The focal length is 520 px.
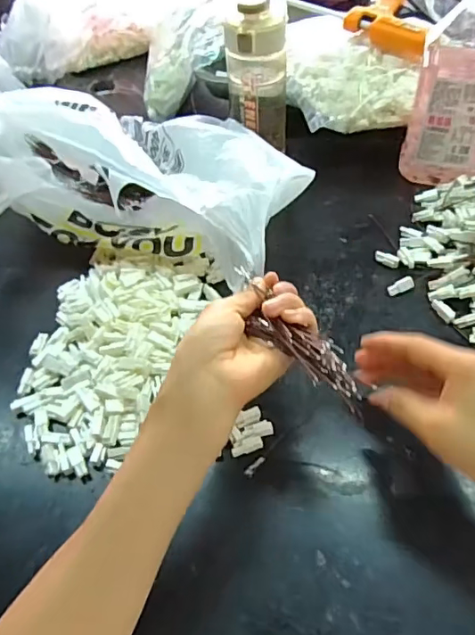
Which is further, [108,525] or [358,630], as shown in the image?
[358,630]

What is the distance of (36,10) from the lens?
86.2 cm

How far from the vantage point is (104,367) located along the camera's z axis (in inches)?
18.42

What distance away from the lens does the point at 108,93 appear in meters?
0.82

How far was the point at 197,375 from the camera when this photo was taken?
1.066 ft

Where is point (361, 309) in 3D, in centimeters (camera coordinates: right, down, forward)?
(12.2, -0.8, 51.4)

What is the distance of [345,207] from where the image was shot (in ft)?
2.00

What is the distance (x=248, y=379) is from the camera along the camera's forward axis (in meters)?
0.33

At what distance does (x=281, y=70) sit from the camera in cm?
56.6

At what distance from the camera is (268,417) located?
1.437ft

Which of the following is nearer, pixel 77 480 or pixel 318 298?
pixel 77 480

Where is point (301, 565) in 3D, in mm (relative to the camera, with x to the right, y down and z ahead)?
(45, 174, 377)

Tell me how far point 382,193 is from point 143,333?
0.34 metres

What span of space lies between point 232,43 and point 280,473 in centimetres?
43.0

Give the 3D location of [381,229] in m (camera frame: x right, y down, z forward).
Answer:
(0.161, -0.099, 0.578)

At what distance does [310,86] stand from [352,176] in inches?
4.70

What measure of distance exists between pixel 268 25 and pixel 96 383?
0.40 metres

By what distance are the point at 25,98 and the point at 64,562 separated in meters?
0.45

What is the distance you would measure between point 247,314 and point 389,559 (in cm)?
19.9

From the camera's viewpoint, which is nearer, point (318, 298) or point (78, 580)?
point (78, 580)

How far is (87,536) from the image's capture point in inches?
12.20

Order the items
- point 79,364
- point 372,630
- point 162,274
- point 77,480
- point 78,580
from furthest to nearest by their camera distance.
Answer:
point 162,274, point 79,364, point 77,480, point 372,630, point 78,580

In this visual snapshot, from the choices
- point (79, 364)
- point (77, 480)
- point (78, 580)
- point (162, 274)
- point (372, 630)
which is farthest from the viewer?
point (162, 274)
